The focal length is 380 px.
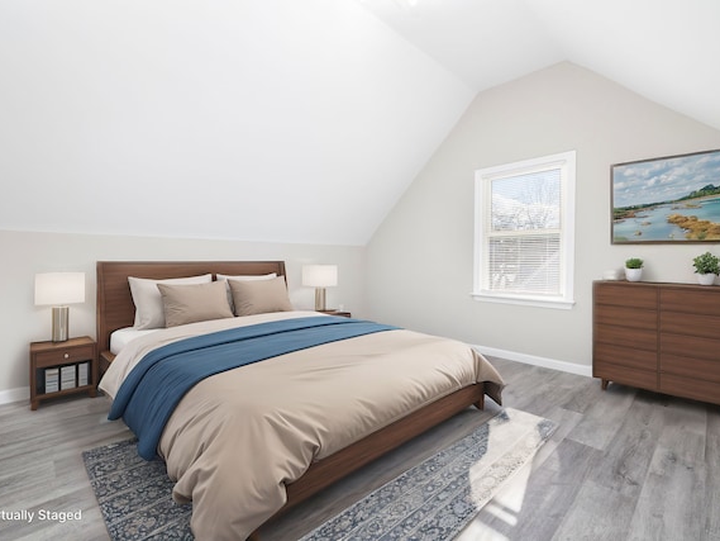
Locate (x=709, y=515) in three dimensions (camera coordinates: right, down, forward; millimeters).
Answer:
(1533, 1072, 1628)

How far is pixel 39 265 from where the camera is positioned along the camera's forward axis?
3137 mm

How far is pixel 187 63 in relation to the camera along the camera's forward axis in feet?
8.70

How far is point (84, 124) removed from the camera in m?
2.69

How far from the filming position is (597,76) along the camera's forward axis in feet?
11.1

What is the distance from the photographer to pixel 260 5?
2.52 metres

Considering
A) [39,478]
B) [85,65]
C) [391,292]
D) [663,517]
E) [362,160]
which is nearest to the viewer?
[663,517]

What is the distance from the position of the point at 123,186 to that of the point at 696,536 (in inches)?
163

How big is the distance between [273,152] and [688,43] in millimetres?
3034

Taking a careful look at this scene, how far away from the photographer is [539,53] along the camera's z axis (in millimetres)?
3479

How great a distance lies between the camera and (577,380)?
3389mm

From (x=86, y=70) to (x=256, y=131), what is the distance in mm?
1218

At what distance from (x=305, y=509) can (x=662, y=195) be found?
348 centimetres

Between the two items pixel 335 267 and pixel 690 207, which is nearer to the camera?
pixel 690 207

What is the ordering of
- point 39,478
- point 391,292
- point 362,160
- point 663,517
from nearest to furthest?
point 663,517, point 39,478, point 362,160, point 391,292

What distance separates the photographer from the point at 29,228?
3087 millimetres

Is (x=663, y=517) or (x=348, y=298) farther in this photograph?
(x=348, y=298)

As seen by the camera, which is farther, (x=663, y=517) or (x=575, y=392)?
(x=575, y=392)

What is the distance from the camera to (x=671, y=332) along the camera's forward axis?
275 centimetres

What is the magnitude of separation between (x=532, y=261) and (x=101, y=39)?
396 cm

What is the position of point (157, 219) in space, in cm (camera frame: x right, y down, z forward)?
(-189, -47, 363)

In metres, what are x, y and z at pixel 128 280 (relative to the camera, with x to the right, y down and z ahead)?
(-2.09, 0.09, 3.52)

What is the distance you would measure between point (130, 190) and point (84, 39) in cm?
124
